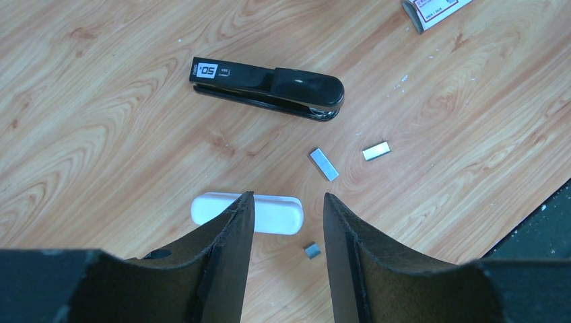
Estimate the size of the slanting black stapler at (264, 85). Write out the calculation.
Actual span ≈ 14.1 cm
Endpoints: (191, 71), (342, 101)
Apparent span = √((342 - 191)² + (101 - 71)²) = 154 px
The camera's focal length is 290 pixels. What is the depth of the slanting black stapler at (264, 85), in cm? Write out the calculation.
Depth = focal length × actual span / apparent span = 290 × 14.1 / 154 = 26.6 cm
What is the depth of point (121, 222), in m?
0.30
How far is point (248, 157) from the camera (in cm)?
30.9
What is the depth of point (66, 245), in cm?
29.9
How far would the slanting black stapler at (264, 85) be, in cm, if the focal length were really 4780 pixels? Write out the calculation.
Depth = focal length × actual span / apparent span = 4780 × 14.1 / 154 = 437.6 cm
